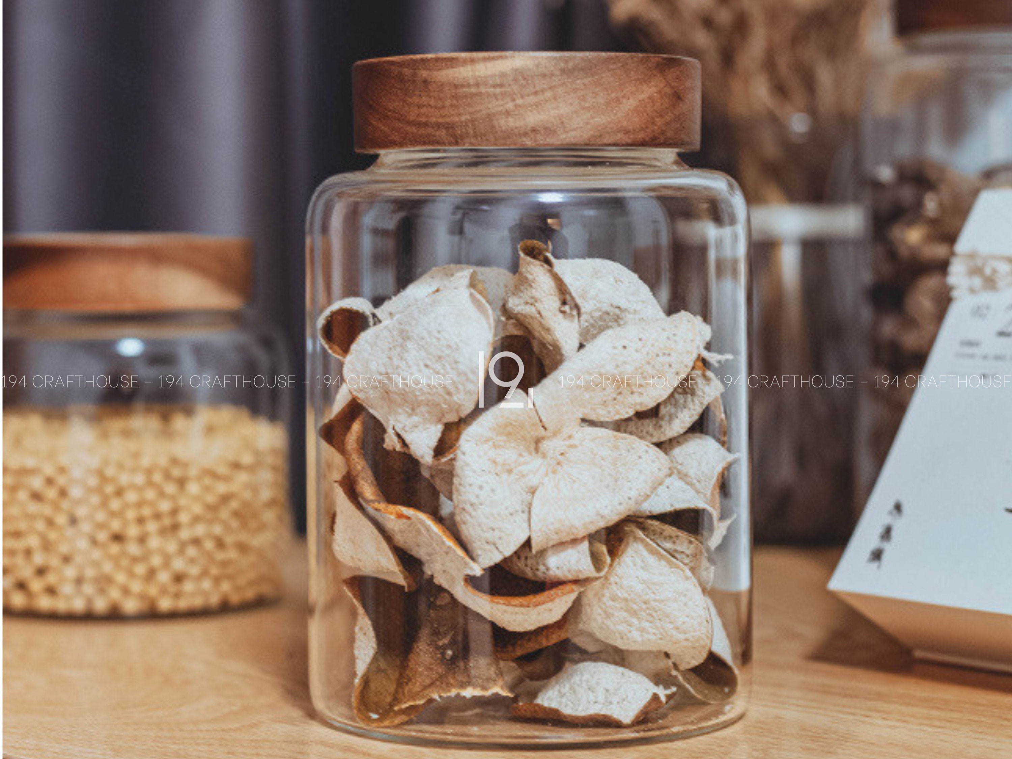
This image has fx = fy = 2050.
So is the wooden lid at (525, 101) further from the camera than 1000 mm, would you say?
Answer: No
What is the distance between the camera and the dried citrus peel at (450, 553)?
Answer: 557 mm from the camera.
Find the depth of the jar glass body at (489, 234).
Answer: Looks like 595 mm.
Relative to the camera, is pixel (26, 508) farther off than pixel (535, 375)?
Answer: Yes
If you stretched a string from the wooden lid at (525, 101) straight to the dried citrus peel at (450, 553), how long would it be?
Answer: roughly 127 mm
